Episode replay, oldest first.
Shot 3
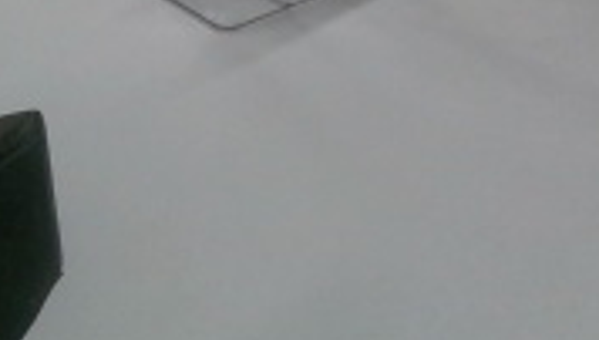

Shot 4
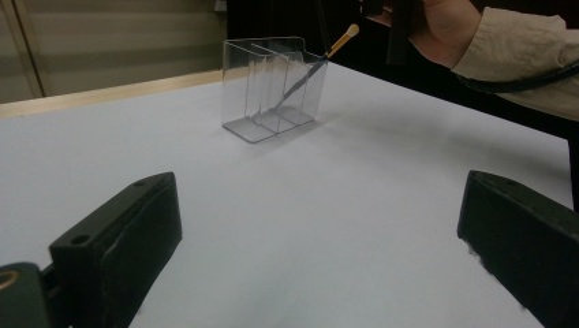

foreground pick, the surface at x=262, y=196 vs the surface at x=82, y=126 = surface at x=262, y=196
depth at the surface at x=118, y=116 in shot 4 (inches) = 13.7
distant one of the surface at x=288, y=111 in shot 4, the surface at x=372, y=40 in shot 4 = surface at x=372, y=40 in shot 4
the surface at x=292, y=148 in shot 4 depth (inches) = 13.7
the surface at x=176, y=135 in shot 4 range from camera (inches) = 13.1
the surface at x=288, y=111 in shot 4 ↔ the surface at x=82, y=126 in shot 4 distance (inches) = 9.0
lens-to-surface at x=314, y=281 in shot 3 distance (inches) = 9.1
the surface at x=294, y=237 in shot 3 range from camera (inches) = 9.6
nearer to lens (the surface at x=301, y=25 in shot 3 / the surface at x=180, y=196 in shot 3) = surface at x=180, y=196 in shot 3
